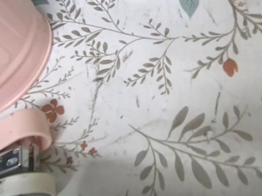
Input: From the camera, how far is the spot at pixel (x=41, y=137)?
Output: around 13.8 centimetres
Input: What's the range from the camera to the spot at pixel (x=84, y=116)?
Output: around 14.7 centimetres
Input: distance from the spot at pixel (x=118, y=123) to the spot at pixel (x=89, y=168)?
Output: around 2.6 centimetres
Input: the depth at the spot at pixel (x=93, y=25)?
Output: around 17.4 centimetres
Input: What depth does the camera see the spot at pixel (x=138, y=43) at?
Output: around 15.6 centimetres
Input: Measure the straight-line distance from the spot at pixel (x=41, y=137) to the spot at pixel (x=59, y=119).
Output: around 1.7 centimetres
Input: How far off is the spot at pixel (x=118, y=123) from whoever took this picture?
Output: around 13.8 centimetres
